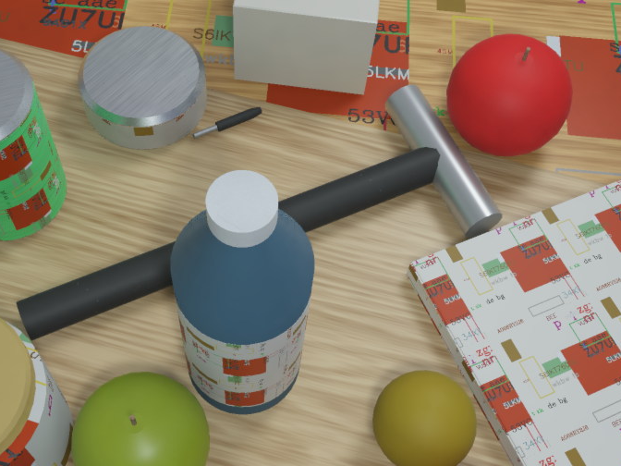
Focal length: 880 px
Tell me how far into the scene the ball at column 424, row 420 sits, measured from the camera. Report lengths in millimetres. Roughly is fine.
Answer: 460 mm
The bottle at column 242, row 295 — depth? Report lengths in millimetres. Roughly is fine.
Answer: 385 mm
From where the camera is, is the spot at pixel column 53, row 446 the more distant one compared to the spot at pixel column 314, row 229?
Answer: No
